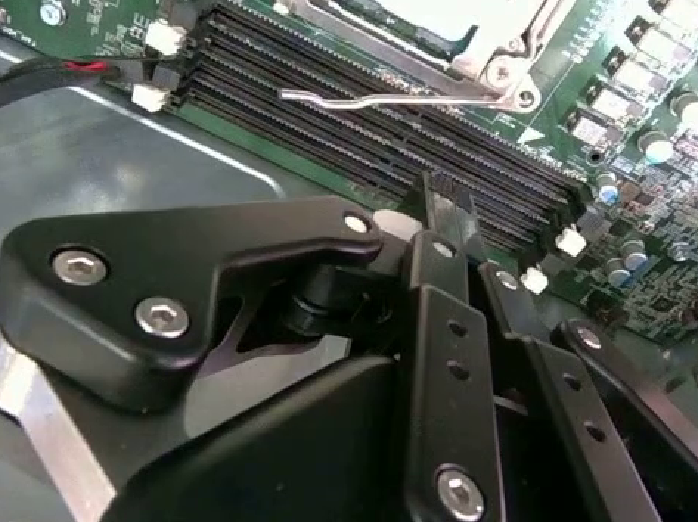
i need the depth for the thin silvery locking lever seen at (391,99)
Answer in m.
0.183
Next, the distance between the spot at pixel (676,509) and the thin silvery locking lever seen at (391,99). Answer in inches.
5.3
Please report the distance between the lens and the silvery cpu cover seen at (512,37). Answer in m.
0.165
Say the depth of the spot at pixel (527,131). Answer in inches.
7.4
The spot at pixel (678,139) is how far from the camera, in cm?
18.0
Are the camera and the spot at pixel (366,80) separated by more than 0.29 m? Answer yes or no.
No
